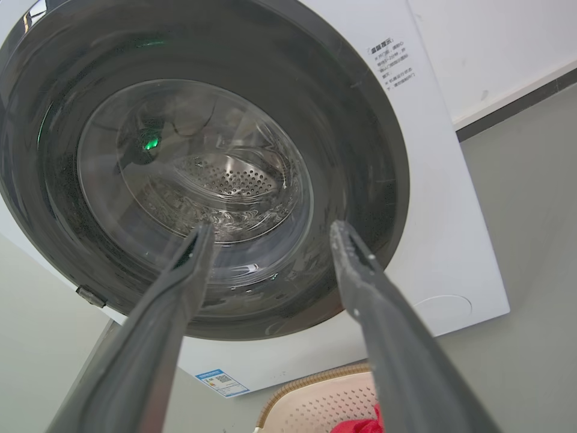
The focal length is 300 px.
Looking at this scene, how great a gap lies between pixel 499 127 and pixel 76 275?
112.8cm

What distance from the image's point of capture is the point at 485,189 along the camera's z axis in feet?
2.550

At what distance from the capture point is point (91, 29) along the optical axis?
0.248 meters

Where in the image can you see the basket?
[324,403]

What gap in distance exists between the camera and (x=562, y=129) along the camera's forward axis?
769 mm

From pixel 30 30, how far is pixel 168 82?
0.129 meters

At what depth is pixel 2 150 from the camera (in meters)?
0.315

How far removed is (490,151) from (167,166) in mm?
881

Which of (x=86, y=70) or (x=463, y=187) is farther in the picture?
(x=463, y=187)

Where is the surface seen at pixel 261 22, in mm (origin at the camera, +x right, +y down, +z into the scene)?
(-23, -159, 239)

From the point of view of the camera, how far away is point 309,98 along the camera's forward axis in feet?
0.921

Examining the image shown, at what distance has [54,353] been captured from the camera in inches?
44.23

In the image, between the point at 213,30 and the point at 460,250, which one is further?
the point at 460,250

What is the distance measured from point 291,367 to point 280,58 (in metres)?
0.582

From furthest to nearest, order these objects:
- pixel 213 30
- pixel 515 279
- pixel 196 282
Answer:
1. pixel 515 279
2. pixel 213 30
3. pixel 196 282

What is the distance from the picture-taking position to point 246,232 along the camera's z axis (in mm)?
471

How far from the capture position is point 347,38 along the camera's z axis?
0.284 metres

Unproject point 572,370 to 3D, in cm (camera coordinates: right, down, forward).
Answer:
(41.4, 22.4, 44.0)
